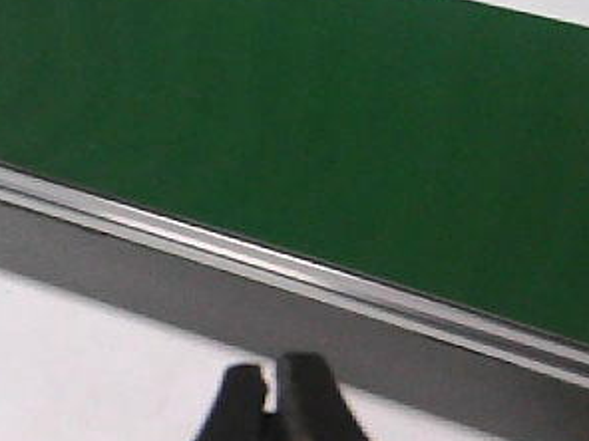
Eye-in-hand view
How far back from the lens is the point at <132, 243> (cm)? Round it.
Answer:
35cm
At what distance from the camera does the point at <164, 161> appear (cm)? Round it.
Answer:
35cm
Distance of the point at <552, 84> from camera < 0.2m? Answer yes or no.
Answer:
No
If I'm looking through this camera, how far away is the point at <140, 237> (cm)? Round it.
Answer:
34cm
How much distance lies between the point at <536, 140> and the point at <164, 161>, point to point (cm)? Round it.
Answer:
13cm
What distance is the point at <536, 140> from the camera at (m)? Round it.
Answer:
0.35m
